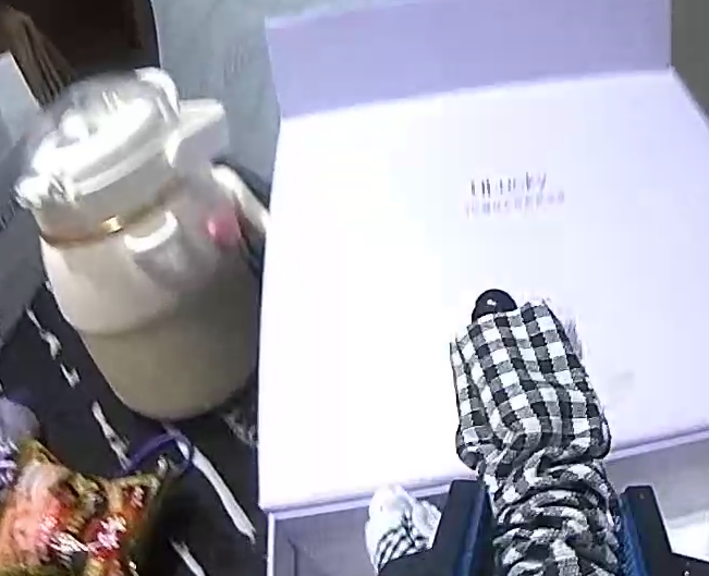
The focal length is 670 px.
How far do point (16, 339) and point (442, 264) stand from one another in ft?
1.106

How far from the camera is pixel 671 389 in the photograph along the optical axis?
0.698 feet

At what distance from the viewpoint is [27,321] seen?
0.457 m

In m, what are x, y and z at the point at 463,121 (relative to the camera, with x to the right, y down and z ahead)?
(0.053, -0.085, 0.332)

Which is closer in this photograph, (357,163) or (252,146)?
(357,163)

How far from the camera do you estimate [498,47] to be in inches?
13.39

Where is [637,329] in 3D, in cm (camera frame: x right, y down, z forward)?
(10.5, 1.5, 23.2)

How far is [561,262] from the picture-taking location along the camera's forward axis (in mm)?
259

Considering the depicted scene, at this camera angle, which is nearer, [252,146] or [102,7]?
[252,146]

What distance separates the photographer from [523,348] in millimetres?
129

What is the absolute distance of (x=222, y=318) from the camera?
0.313 meters

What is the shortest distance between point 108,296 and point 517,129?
0.210 m

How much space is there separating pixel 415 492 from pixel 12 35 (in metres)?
0.837

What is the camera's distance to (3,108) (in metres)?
0.483

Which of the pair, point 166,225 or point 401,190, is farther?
point 401,190

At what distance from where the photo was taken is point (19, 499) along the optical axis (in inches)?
10.86

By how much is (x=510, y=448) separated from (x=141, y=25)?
379.8 cm
